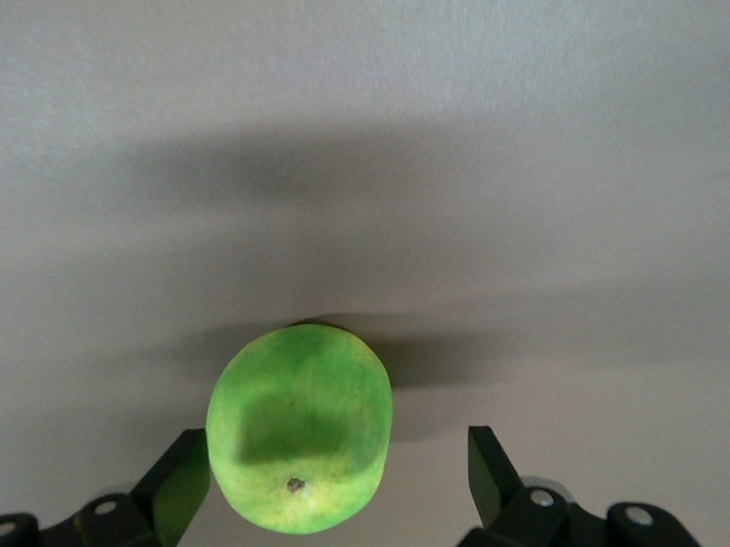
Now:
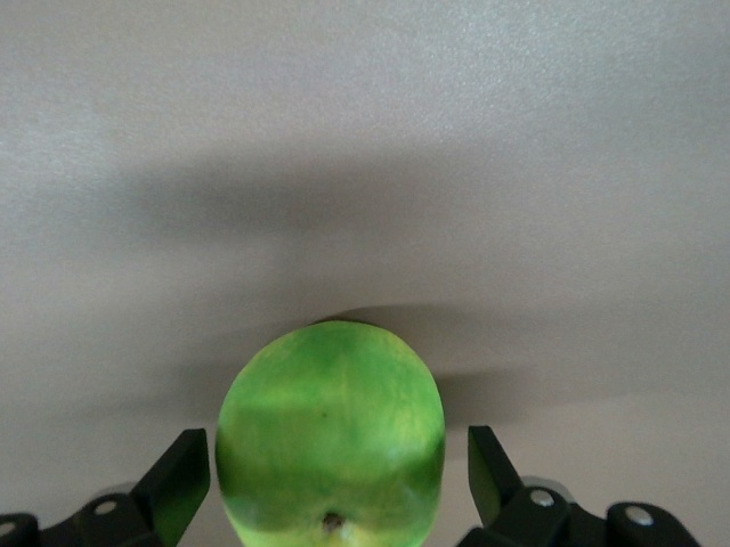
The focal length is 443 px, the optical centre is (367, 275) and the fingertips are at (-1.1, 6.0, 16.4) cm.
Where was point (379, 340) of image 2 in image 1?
[343, 343]
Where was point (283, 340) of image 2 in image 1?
[265, 338]
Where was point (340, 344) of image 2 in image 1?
[310, 347]
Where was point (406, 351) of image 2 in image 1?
[365, 353]
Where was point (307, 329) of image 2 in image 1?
[285, 331]
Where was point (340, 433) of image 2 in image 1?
[303, 418]
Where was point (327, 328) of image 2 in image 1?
[302, 331]
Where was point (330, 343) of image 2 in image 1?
[302, 345]
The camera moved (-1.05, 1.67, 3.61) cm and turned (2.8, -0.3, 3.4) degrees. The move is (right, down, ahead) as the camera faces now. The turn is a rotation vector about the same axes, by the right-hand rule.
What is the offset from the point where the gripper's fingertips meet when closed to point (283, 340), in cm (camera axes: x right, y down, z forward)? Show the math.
Match in image 1: (265, 338)
Lens distortion: small
With the camera's turn undone = (265, 338) rotated by (-2.8, 0.3, -3.4) degrees = (271, 366)
Disparity in y = 366 - 340 = 26 px
Pixels from centre = 366 - 275 = 91 px
Depth = (focal length * move down - pixels from centre * move ahead) / disparity = (443 * 1.67 - 91 * 3.61) / 26 = (739.81 - 328.51) / 26 = 411.3 / 26 = 15.8 cm
Right of the camera = (x - centre x) * depth / focal length = (283 - 367) * 15.8 / 443 = -3.0 cm
Down from the camera = (y - centre y) * depth / focal length = (340 - 275) * 15.8 / 443 = 2.3 cm
From the fingertips = (right, down, depth) - fingertips = (-3.0, 2.3, 15.8) - (-1.1, 6.0, 16.4) = (-1.9, -3.7, -0.6) cm
Between the fingers? no
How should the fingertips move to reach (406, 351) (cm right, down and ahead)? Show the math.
Match in image 1: (365, 353)
Lens distortion: small
With the camera's turn undone = (365, 353) rotated by (-2.8, 0.3, -3.4) degrees = (373, 375)
Disparity in x = 373 - 406 = -33 px
Pixels from centre = 373 - 367 = 6 px
Depth = (focal length * move right - pixels from centre * move ahead) / disparity = (443 * (-1.05) - 6 * 3.61) / (-33) = (-465.15 - 21.66) / (-33) = -486.81 / (-33) = 14.8 cm
Right of the camera = (x - centre x) * depth / focal length = (406 - 367) * 14.8 / 443 = 1.3 cm
Down from the camera = (y - centre y) * depth / focal length = (351 - 275) * 14.8 / 443 = 2.5 cm
From the fingertips = (right, down, depth) - fingertips = (1.3, 2.5, 14.8) - (-1.1, 6.0, 16.4) = (2.4, -3.5, -1.6) cm
Between the fingers? no
